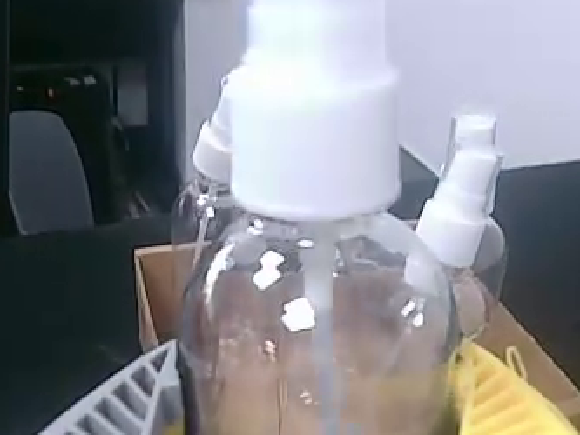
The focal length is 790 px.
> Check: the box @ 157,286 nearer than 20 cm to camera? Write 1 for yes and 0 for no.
0
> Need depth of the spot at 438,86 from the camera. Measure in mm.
1285 mm.
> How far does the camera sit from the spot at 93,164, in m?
1.851 m.
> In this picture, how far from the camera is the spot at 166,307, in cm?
37.8 cm.
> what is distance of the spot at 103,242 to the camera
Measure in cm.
49.2 cm.
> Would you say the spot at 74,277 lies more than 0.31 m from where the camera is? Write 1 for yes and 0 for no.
1
